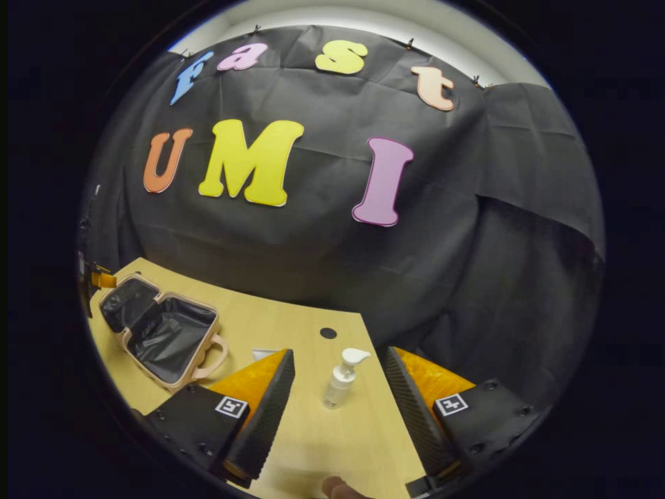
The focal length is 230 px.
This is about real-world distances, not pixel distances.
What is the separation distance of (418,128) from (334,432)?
3.543ft

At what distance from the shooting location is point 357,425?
356 mm

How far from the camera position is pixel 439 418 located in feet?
0.175

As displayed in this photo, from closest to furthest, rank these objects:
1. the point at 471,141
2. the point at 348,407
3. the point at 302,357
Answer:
the point at 348,407 → the point at 302,357 → the point at 471,141

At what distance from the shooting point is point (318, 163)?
28.57 inches

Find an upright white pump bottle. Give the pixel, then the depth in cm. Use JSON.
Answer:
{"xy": [342, 378], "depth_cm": 35.9}

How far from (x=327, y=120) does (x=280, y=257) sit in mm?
581

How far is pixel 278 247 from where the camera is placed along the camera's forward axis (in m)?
0.791

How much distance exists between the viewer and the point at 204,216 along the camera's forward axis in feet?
2.435

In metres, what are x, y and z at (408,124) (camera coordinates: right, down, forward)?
(0.277, -0.540, 0.705)

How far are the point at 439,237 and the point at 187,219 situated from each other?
100.1cm

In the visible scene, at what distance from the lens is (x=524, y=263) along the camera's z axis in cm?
62.6

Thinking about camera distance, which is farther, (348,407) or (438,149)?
(438,149)

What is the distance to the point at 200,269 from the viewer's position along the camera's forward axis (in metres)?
0.786

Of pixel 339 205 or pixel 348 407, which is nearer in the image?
pixel 348 407

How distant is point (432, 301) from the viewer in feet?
3.069

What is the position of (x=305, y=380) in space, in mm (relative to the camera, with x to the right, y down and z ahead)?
(-69, 367, 480)

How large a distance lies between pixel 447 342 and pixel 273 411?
107.2 cm
